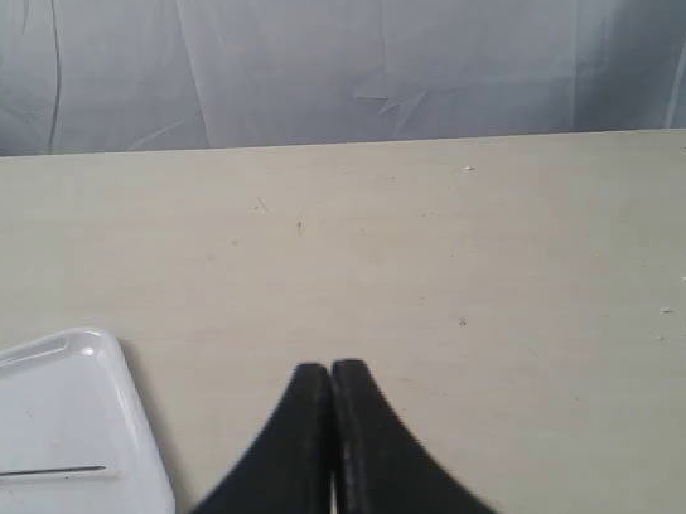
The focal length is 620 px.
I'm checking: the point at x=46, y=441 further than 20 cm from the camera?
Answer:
yes
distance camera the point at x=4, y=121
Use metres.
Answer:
approximately 0.897 m
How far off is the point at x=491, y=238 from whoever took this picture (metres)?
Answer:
approximately 0.499 m
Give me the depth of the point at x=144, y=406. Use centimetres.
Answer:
approximately 36.9 cm
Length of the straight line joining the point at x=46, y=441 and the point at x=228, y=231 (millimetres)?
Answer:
approximately 236 mm
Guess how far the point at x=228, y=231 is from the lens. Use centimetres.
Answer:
approximately 53.5 cm
